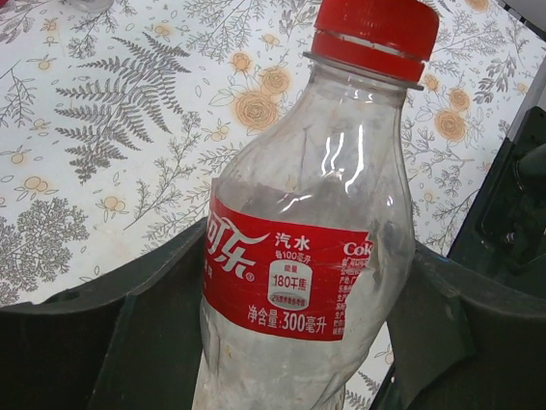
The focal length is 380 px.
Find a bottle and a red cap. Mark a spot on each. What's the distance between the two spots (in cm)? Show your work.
Bottle: at (307, 260), depth ≈ 8.5 cm
Red cap: at (380, 16), depth ≈ 8.2 cm
Gap in the image plane ≈ 5.6 cm
Depth gap = 8.5 − 8.2 = 0.3 cm
Straight-line distance = √(gap in the image plane² + depth gap²) = √(5.6² + 0.3²) = 5.6 cm
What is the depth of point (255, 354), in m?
0.097
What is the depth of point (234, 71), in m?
0.374
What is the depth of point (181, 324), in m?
0.105
